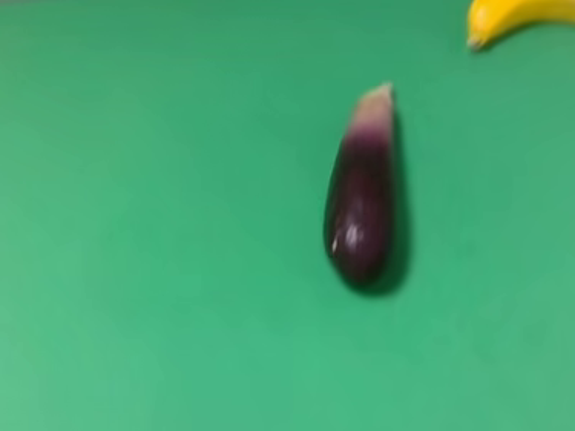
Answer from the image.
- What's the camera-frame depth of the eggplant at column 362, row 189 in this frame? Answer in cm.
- 55.1 cm
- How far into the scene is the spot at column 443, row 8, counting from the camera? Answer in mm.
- 711 mm
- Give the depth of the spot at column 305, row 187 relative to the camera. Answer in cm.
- 60.1 cm
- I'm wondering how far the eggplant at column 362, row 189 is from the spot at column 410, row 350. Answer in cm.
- 9.8 cm
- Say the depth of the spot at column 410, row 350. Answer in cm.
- 53.3 cm
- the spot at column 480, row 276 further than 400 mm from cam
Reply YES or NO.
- YES
